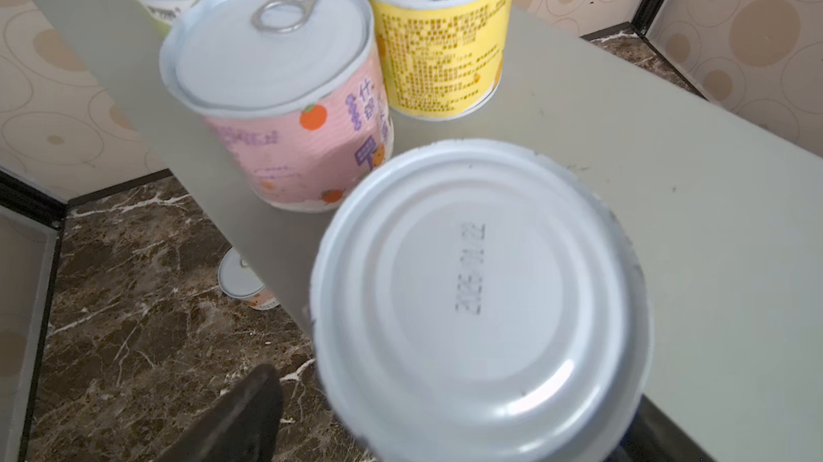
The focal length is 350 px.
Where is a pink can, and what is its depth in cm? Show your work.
Position in the image: (287, 137)
Edge pixels: (222, 143), (372, 13)
Span in pixels = sqrt((372 - 222)^2 + (143 - 13)^2) = 198 px
Real span ≈ 6.9 cm
Distance = focal length * real span / span in pixels = 350 * 6.9 / 198 = 12.2 cm
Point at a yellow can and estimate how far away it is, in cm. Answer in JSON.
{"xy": [441, 57], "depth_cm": 14.9}
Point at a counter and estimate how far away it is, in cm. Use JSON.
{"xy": [719, 211], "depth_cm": 15.1}
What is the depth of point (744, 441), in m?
0.112
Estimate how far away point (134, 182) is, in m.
0.600
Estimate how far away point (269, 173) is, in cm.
13.4
